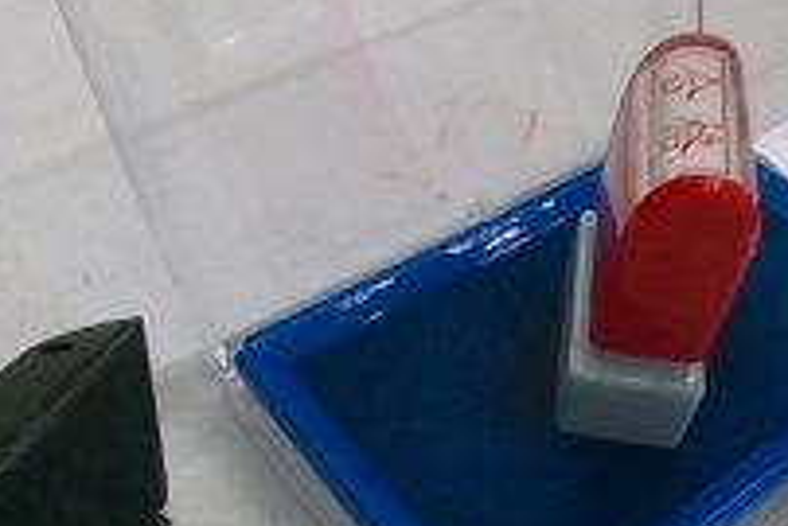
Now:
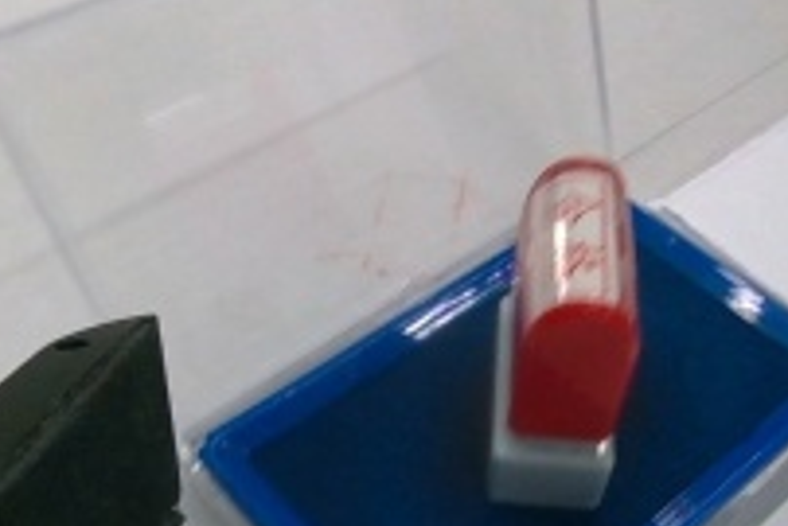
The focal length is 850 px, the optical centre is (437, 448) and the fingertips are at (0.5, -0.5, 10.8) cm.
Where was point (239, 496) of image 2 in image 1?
[277, 407]
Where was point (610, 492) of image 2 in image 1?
[693, 433]
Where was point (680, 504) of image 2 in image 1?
[770, 451]
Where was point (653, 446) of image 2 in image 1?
[742, 387]
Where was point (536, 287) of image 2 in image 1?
[638, 172]
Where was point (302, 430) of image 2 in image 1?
[350, 342]
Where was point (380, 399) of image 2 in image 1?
[437, 318]
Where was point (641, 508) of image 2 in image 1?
[727, 452]
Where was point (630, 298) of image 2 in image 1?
[750, 185]
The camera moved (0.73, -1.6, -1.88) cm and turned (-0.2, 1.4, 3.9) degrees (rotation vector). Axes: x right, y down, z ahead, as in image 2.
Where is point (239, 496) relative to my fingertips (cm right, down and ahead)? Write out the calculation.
In image 1: (277, 407)
Lens distortion: small
With the camera's turn undone = (277, 407) rotated by (0.2, -1.4, -3.9) degrees = (253, 416)
Disparity in y = 416 - 496 = -80 px
Pixels from centre = 416 - 448 = -32 px
Depth = (focal length × move down - pixels from centre × move ahead) / disparity = (850 × (-1.6) - (-32) × (-1.88)) / (-80) = (-1360 - 60.16) / (-80) = -1420.16 / (-80) = 17.8 cm
Right of the camera = (x - centre x) × depth / focal length = (239 - 437) × 17.8 / 850 = -4.1 cm
Down from the camera = (y - centre y) × depth / focal length = (496 - 448) × 17.8 / 850 = 1.0 cm
Offset = (right, down, depth) - fingertips = (-4.1, 1.0, 17.8) - (0.5, -0.5, 10.8) = (-4.6, 1.5, 7.0) cm
Between the fingers? no
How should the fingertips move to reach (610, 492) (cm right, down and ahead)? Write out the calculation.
In image 1: (693, 433)
Lens distortion: small
With the camera's turn undone = (693, 433) rotated by (0.2, -1.4, -3.9) degrees = (669, 414)
Disparity in y = 414 - 492 = -78 px
Pixels from centre = 414 - 448 = -34 px
Depth = (focal length × move down - pixels from centre × move ahead) / disparity = (850 × (-1.6) - (-34) × (-1.88)) / (-78) = (-1360 - 63.92) / (-78) = -1423.92 / (-78) = 18.3 cm
Right of the camera = (x - centre x) × depth / focal length = (610 - 437) × 18.3 / 850 = 3.7 cm
Down from the camera = (y - centre y) × depth / focal length = (492 - 448) × 18.3 / 850 = 0.9 cm
Offset = (right, down, depth) - fingertips = (3.7, 0.9, 18.3) - (0.5, -0.5, 10.8) = (3.2, 1.4, 7.5) cm
Between the fingers? no
